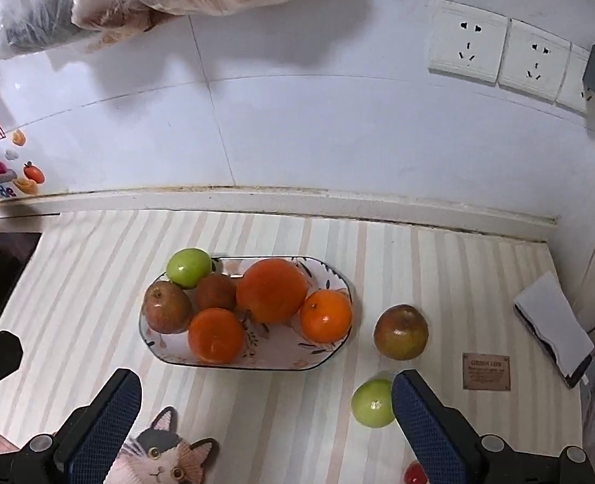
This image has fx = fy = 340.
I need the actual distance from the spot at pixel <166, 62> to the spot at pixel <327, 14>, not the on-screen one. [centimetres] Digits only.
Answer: 20.6
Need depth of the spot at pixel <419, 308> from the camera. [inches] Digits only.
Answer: 16.7
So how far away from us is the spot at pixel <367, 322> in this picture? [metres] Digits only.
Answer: 0.418
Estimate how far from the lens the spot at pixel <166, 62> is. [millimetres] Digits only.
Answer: 362
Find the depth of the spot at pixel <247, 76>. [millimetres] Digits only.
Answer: 376
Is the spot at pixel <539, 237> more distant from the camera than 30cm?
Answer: yep
